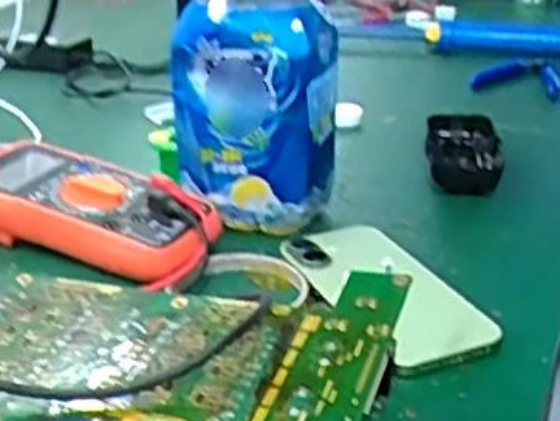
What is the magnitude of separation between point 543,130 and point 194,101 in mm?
352

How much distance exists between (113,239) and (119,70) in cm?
42.0

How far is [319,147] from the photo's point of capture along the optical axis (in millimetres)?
592

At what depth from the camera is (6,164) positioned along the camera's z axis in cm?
61.5

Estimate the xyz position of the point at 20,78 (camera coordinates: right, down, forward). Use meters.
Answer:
(-0.266, -0.136, 0.917)

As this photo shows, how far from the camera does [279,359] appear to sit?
0.374 m

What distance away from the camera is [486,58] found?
96.0cm

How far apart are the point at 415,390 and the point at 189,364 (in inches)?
5.20

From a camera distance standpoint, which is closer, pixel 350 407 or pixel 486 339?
pixel 350 407

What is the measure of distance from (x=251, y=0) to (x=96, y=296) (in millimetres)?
256

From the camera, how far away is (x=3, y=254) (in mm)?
588

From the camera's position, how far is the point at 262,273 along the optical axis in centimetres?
55.1

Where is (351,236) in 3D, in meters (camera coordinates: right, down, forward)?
(0.046, 0.016, 0.581)

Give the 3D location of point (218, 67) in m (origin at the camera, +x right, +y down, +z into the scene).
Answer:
(-0.038, -0.090, 0.565)

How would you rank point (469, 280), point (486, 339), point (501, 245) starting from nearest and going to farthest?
point (486, 339), point (469, 280), point (501, 245)

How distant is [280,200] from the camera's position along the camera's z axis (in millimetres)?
583

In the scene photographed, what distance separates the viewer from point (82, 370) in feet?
1.251

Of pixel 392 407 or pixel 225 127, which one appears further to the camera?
pixel 225 127

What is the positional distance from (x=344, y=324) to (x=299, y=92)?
202mm

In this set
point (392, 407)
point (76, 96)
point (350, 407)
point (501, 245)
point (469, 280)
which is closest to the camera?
point (350, 407)

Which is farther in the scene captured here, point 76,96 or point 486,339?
point 76,96

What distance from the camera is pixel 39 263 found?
0.572m
